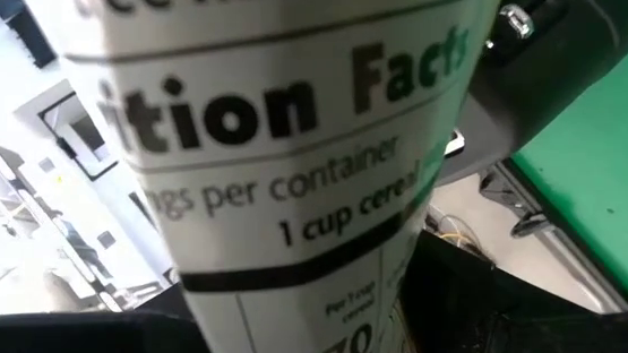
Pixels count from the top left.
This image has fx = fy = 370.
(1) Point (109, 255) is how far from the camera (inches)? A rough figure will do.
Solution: Around 122 in.
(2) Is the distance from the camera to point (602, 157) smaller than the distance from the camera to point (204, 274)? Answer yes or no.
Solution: No.
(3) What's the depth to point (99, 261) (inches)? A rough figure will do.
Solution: Around 121 in.
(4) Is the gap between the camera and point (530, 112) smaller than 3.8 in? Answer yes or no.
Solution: No.
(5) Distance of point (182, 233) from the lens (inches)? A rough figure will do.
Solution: Around 2 in.
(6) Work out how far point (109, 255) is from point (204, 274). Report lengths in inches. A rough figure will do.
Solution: Around 141 in.
